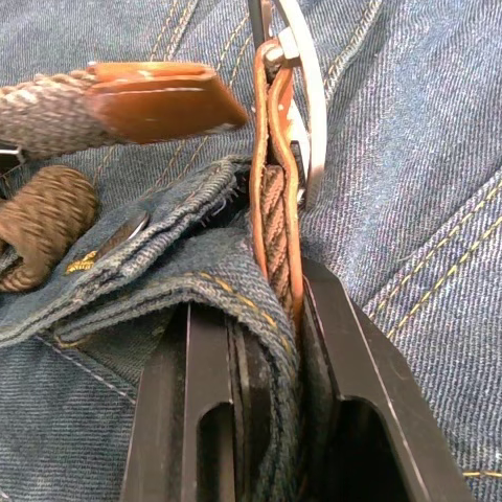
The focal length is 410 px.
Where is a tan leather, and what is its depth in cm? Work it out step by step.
Position in the image: (145, 101)
Endpoints: (87, 103), (235, 101)
Size in pixels = √((235 − 87)² + (103 − 101)²) = 148 px
Physical size ≈ 3.5 cm
Depth = focal length × physical size / size in pixels = 410 × 3.5 / 148 = 9.7 cm
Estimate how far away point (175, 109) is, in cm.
9.6
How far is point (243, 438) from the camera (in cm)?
6.0
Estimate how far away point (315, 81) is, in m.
0.075
